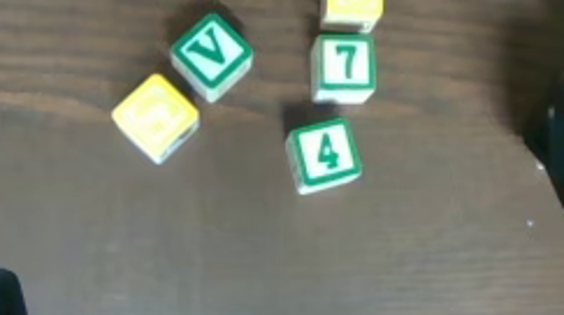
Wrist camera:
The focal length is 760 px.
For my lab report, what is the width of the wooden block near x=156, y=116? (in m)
0.034
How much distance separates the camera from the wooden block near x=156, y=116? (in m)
0.363
